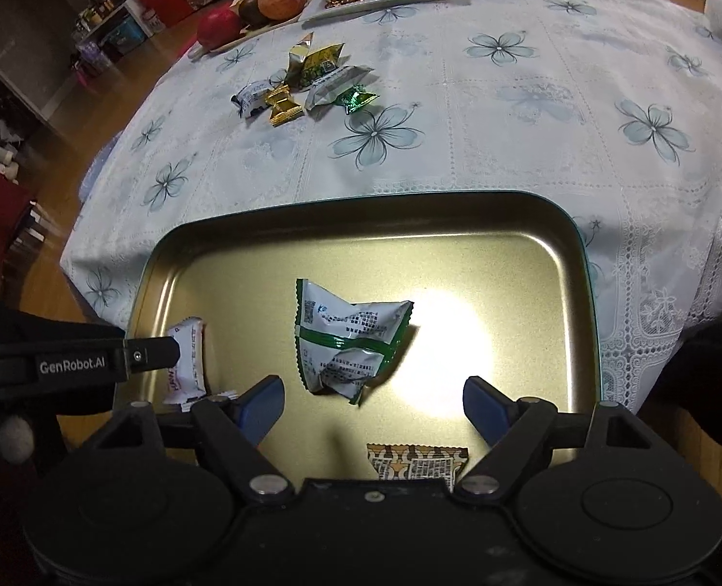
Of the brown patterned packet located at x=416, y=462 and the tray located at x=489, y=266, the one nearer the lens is the brown patterned packet.
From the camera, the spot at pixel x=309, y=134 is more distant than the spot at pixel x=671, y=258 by 13.9 cm.
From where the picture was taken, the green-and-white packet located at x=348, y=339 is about 17.8 cm away.
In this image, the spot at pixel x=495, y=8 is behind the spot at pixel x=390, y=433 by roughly 14.5 cm.
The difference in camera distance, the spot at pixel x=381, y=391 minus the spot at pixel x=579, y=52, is -6.6 cm.
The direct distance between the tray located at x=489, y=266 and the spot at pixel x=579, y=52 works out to 28.7 cm.
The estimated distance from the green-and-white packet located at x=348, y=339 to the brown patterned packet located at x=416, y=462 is 7.1 cm.
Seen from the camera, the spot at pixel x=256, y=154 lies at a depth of 32.4 cm.
